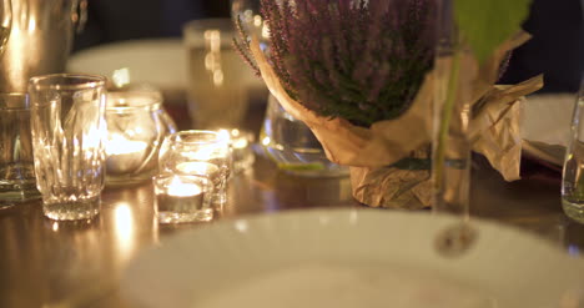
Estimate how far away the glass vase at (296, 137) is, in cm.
108.0
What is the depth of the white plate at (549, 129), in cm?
117.9
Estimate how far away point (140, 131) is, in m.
1.081
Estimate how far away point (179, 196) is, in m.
0.959
